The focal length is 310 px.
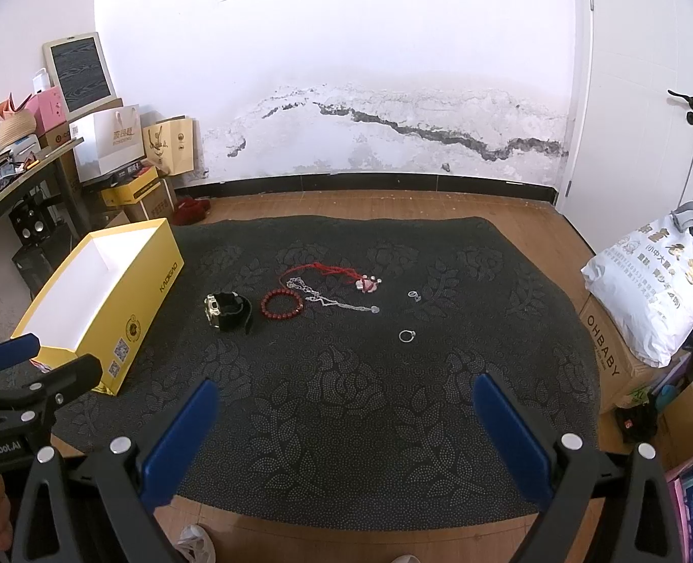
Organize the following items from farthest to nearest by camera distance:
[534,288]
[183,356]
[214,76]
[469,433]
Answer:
1. [214,76]
2. [534,288]
3. [183,356]
4. [469,433]

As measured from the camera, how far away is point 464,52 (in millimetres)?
1213

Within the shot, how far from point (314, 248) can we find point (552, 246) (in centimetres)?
135.4

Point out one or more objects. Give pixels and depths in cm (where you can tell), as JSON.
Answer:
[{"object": "cardboard box", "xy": [600, 348], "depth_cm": 70.0}, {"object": "white sack", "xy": [649, 289]}, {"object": "desk", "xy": [19, 186]}, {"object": "white door", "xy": [649, 111]}]

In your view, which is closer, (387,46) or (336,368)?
(336,368)

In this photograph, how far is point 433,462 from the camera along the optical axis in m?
0.276

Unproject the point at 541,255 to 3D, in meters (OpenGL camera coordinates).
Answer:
(0.935, 0.134, -1.279)

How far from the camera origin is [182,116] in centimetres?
147.0

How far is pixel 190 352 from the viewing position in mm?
401

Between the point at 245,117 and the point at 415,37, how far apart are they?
1042 millimetres

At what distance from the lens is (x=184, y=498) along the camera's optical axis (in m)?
0.575

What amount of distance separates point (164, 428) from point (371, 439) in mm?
277

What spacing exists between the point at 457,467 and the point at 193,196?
83.38 inches

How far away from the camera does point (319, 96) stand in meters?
1.457

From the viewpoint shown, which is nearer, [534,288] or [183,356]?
[183,356]

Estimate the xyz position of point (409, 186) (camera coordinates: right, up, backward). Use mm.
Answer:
(372, 567, -1757)

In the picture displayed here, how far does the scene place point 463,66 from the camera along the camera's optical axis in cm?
126.7

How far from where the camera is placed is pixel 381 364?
0.380 meters
